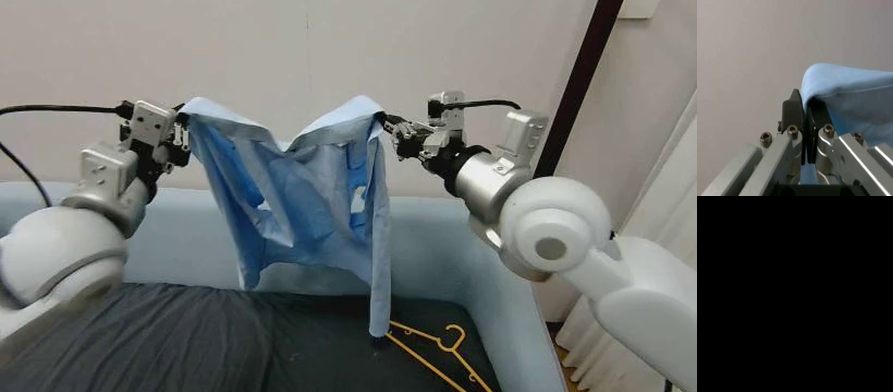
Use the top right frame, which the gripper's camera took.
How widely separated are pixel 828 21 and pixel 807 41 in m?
0.119

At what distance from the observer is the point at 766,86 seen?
2.345ft

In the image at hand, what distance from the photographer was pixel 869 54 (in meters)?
0.653

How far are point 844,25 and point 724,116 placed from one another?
0.744 m

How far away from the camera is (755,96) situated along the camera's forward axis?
72.9 cm

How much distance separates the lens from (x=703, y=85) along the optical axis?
736 millimetres

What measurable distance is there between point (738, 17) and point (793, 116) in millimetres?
704

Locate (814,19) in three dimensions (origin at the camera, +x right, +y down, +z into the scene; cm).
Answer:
(9.4, -28.1, 64.3)

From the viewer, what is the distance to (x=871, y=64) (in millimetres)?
661

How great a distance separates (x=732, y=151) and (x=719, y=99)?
9.89 inches

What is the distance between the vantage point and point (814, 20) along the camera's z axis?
2.113 ft

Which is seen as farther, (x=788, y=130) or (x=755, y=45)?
(x=755, y=45)

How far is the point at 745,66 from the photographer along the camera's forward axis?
0.704m

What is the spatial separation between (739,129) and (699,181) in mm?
422

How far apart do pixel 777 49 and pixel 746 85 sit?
0.221 meters

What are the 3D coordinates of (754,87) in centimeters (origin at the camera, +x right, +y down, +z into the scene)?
(-22.3, -4.1, 72.0)

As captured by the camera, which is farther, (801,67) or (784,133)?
(801,67)

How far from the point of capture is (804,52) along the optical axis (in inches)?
26.49

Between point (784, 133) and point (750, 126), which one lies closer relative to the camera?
point (784, 133)

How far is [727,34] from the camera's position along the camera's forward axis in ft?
2.235

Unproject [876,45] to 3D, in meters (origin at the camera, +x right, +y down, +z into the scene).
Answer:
(0.385, -0.184, 0.645)
